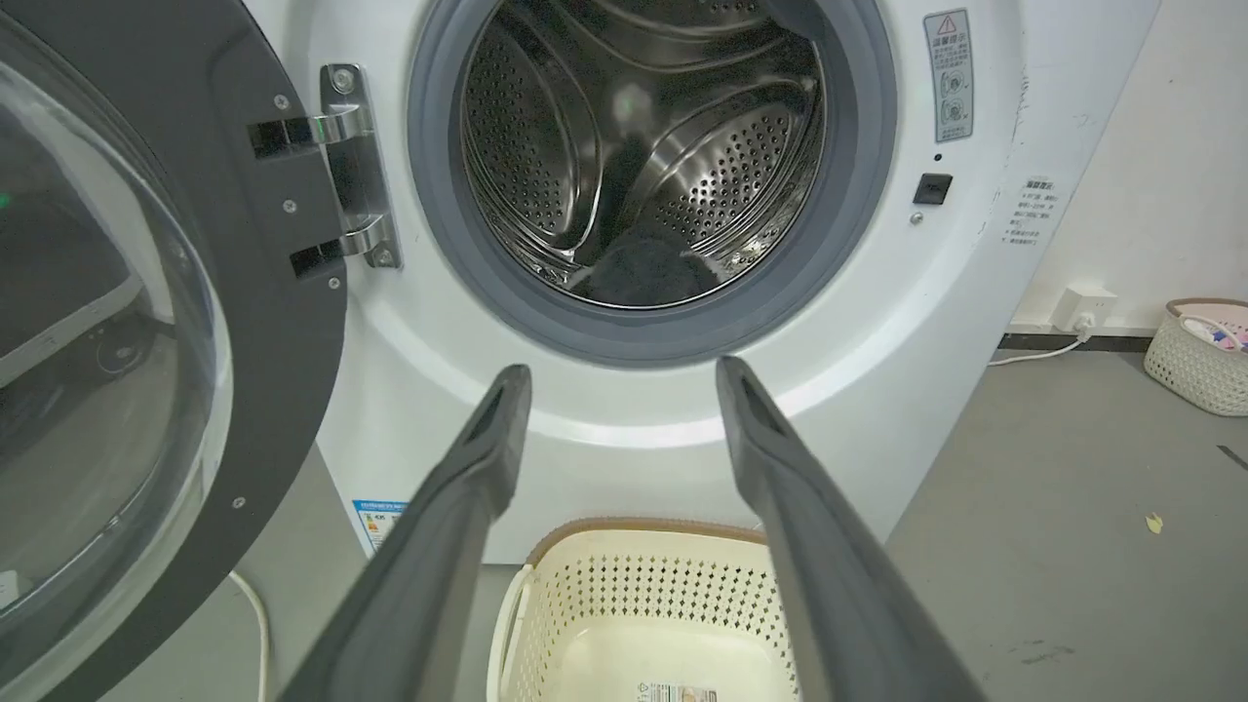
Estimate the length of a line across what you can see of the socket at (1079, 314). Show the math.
True size ~ 10.4 cm
Edge pixels: (1071, 331), (1095, 285)
Apparent size = sqrt((1095 - 1071)**2 + (331 - 285)**2) = 52 px
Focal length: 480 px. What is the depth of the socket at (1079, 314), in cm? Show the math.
Distance = focal length * true size / apparent size = 480 * 10.4 / 52 = 96.0 cm
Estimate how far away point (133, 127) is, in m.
0.206
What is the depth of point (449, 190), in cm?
34.4
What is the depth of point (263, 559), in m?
0.586
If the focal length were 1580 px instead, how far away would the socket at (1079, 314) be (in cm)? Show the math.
Distance = focal length * true size / apparent size = 1580 * 10.4 / 52 = 316.0 cm
